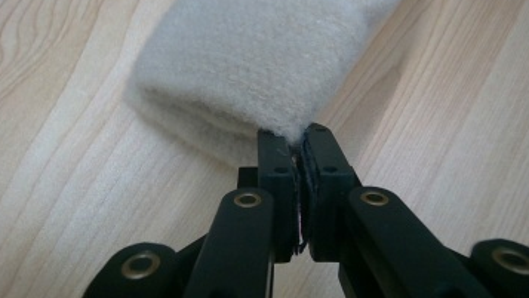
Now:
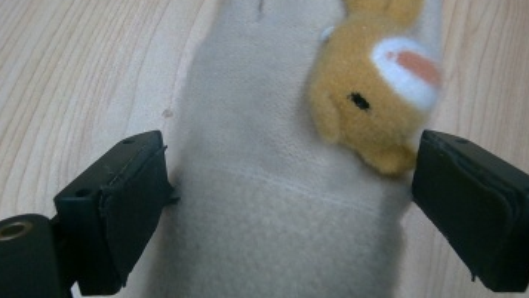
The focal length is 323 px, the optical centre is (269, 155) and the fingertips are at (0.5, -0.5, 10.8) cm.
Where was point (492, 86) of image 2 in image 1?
[464, 23]
